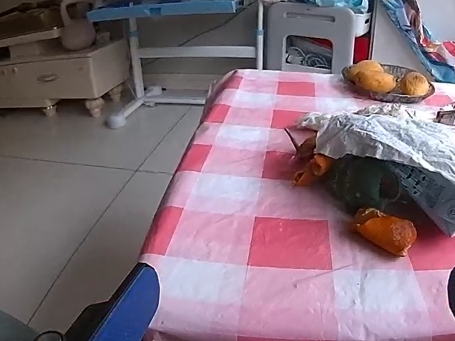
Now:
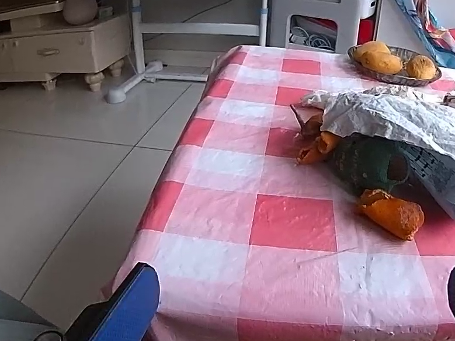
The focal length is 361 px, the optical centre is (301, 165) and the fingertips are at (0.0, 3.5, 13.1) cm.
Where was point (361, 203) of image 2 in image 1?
[355, 221]
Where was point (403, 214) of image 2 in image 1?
[396, 231]
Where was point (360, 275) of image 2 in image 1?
[354, 292]
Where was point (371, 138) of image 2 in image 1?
[363, 158]
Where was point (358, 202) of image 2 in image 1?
[353, 220]
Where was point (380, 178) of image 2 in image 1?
[373, 197]
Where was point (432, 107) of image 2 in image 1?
[422, 125]
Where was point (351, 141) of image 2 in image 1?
[344, 161]
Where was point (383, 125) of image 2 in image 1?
[374, 145]
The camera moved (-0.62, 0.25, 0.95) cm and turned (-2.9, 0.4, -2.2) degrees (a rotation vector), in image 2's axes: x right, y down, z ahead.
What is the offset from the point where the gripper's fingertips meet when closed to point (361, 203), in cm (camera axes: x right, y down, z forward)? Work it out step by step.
In image 1: (355, 221)
Lens distortion: too large to triangulate
Estimated depth ≈ 25.1 cm
Right of the camera = (x − centre x) × depth / focal length = (361 − 301) × 25.1 / 361 = 4.2 cm
Down from the camera = (y − centre y) × depth / focal length = (203 − 165) × 25.1 / 361 = 2.6 cm
Offset = (right, down, depth) − fingertips = (4.2, 2.6, 25.1) − (0.0, 3.5, 13.1) = (4.2, -0.9, 12.0) cm
If I closed now, would that point be between the fingertips? no
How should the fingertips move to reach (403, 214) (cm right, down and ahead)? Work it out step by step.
In image 1: (396, 231)
Lens distortion: small
With the camera's turn undone = (396, 231) rotated by (2.9, -0.4, 2.2) degrees = (390, 216)
Disparity in x = 390 − 403 = -13 px
Pixels from centre = 390 − 301 = 89 px
Depth = (focal length × move right − pixels from centre × move ahead) / disparity = (361 × (-0.62) − 89 × 0.95) / (-13) = (-223.82 − 84.55) / (-13) = -308.37 / (-13) = 23.7 cm
Right of the camera ≈ 7.0 cm
Down from the camera ≈ 3.3 cm
Offset = (right, down, depth) − fingertips = (7.0, 3.3, 23.7) − (0.0, 3.5, 13.1) = (7.0, -0.2, 10.6) cm
If I closed now, would that point be between the fingertips? no
